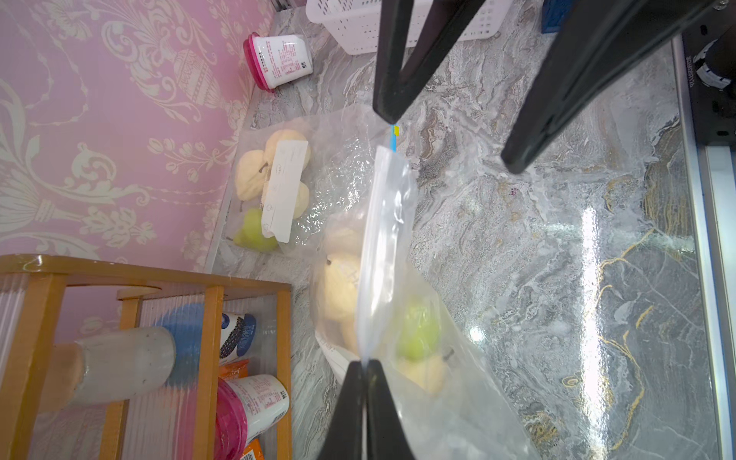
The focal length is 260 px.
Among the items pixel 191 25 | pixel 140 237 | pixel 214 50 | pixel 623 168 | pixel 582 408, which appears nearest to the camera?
pixel 582 408

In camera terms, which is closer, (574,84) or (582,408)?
(574,84)

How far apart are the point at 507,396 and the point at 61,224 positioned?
59.3cm

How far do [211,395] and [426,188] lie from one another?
366mm

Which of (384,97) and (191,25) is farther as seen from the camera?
(191,25)

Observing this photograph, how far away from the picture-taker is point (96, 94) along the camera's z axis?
34.5 centimetres

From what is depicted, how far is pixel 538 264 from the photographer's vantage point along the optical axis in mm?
342

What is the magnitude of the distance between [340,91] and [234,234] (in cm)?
33.5

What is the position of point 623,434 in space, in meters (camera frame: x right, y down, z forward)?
(0.281, 0.212, 0.280)

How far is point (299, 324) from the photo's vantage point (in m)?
0.418

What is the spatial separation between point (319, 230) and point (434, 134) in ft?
0.808

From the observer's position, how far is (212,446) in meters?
0.249

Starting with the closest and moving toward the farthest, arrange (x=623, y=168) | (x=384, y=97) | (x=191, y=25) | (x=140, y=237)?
(x=384, y=97), (x=623, y=168), (x=140, y=237), (x=191, y=25)

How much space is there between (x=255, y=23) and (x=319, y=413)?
76.0 cm

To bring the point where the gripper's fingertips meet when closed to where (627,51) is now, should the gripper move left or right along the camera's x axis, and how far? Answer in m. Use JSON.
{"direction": "right", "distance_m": 0.076}

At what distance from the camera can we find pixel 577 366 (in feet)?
1.001

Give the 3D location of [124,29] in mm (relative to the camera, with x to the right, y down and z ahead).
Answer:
(-347, -264, 369)

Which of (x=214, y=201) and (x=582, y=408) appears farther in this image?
(x=214, y=201)

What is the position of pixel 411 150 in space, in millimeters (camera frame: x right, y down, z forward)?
(78, -119, 436)

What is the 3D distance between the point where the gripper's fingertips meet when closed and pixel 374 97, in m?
0.097

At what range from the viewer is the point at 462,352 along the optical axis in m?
0.336

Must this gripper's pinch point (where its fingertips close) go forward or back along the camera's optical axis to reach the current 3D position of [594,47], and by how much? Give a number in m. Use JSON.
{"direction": "back", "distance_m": 0.038}

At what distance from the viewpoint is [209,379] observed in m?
0.263

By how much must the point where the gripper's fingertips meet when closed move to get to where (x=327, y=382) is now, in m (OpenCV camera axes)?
(-0.057, 0.168, 0.288)

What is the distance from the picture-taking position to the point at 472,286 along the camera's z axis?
1.176 feet

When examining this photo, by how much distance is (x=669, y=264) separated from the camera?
0.303m

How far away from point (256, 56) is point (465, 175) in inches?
17.07
